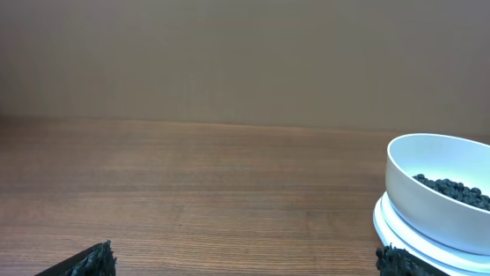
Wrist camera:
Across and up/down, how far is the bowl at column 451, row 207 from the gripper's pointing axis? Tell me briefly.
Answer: Shift 17.3 cm right and 7.4 cm down.
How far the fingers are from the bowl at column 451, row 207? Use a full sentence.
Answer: Measured at the fingertips, my distance to the bowl at column 451, row 207 is 23.0 cm.
